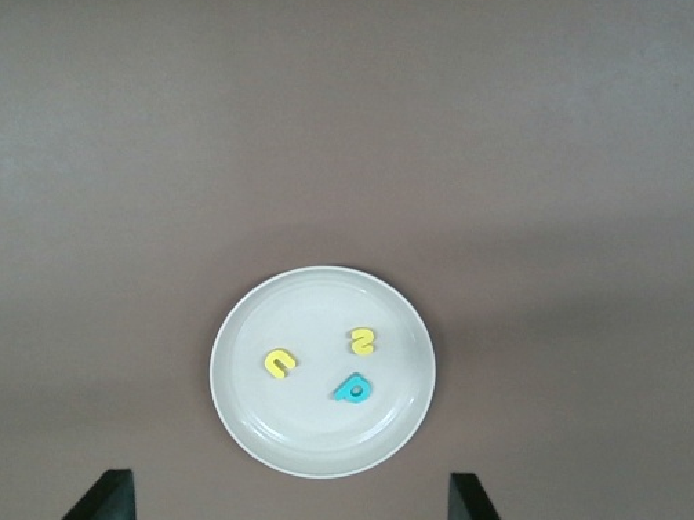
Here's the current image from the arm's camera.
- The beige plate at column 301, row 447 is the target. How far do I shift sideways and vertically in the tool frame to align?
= left 1.5 centimeters / down 12.6 centimeters
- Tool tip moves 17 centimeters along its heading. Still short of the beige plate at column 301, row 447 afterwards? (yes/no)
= yes
